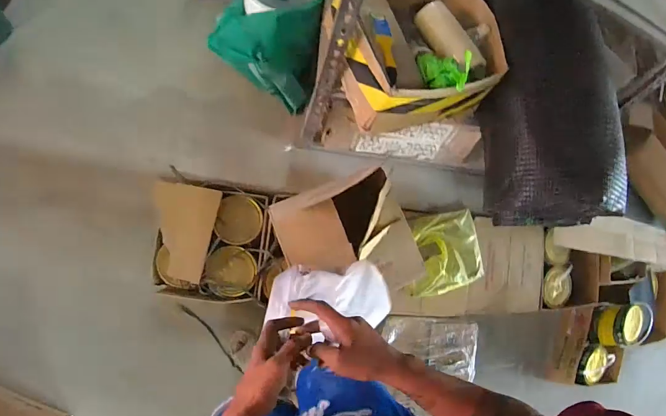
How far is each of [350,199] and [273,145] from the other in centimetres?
38.1

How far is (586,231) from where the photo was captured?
4.458 feet

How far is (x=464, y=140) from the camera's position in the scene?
118.2 cm

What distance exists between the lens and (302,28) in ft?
3.466

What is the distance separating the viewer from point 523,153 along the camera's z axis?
794mm

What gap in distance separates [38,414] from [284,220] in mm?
1179

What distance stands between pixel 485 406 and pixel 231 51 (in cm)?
99.5

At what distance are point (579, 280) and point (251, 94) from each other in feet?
4.956

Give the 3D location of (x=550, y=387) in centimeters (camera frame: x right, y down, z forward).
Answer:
(94.1, 78.1, 127.9)

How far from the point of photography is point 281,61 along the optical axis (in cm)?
104.3

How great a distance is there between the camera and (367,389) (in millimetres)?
653

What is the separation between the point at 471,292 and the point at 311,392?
0.740 metres

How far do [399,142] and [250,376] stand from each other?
93.4 cm

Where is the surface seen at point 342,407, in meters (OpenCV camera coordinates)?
(0.035, 0.376, 0.652)

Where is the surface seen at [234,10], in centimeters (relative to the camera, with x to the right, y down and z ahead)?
(-28.8, -60.2, 102.5)

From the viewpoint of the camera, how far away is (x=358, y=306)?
0.640 metres

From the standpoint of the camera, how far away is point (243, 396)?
420 millimetres

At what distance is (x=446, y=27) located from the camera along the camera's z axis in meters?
0.838
